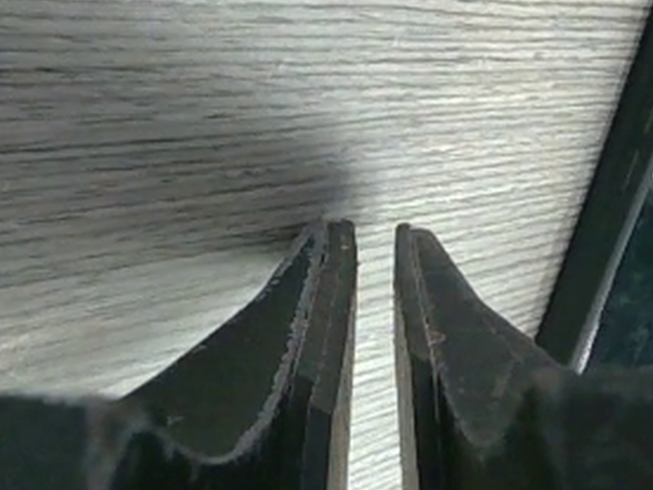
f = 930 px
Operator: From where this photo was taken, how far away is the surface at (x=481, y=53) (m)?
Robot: 0.151
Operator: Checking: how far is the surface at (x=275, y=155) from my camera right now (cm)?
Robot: 13.5
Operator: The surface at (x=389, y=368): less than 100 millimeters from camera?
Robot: No
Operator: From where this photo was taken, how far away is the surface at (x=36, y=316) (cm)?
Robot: 12.6
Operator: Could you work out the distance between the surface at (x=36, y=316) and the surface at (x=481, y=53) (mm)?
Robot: 79
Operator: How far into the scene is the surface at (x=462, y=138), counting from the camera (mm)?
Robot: 161
